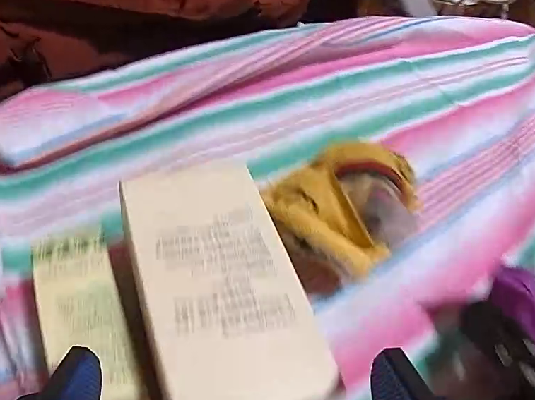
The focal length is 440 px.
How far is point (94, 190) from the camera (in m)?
0.215
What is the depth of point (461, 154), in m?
0.270
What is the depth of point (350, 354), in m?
0.178
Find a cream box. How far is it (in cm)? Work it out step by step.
Position in the image: (219, 305)
Endpoints: (143, 319), (300, 283)
Size in the image = sqrt((300 - 143)^2 + (319 - 283)^2) = 161 px
Physical size ≈ 5.1 cm
Depth = focal length * physical size / size in the image = 440 * 5.1 / 161 = 13.9 cm
